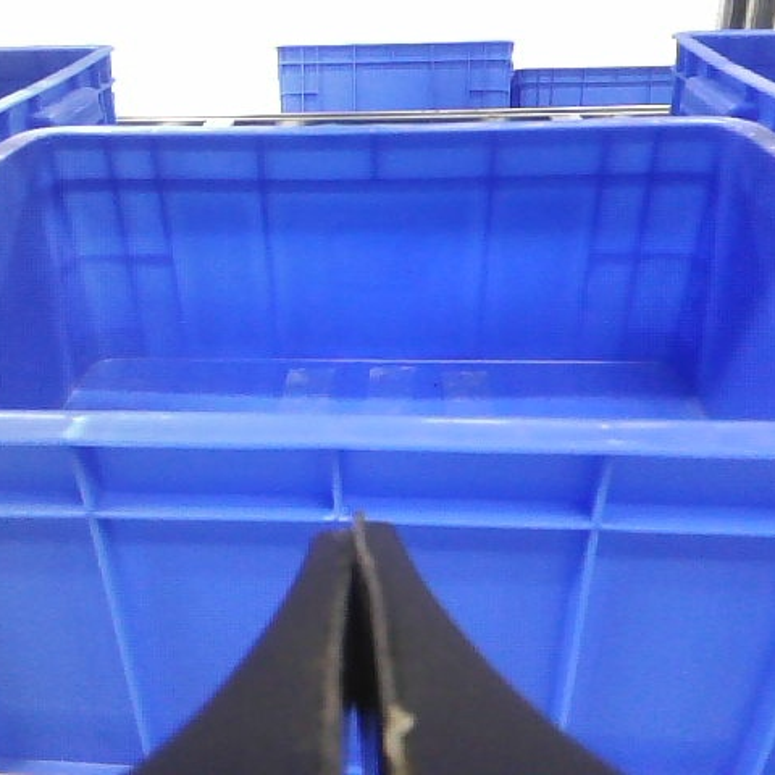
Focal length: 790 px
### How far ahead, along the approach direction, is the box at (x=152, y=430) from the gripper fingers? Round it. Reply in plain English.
Close to 8 centimetres.

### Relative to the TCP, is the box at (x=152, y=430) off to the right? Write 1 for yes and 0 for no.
0

